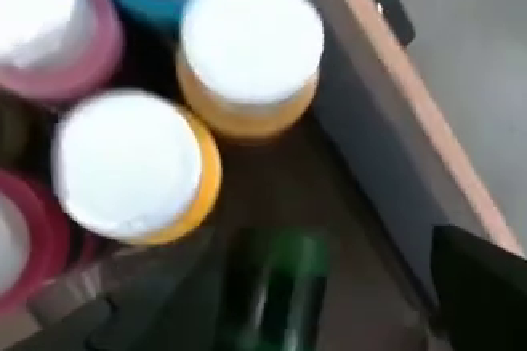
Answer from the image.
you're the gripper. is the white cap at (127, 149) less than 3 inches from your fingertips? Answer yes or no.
Yes
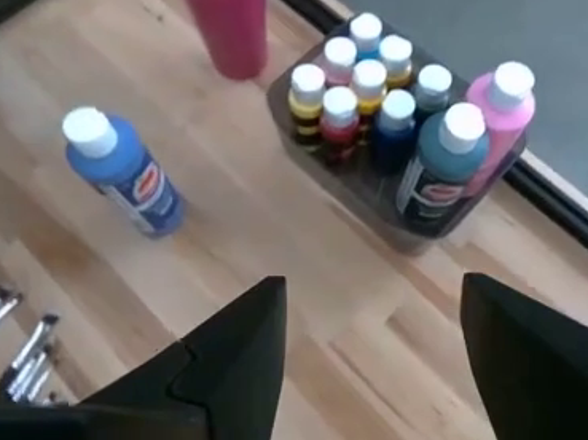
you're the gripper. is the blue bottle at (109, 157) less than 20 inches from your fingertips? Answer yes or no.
Yes
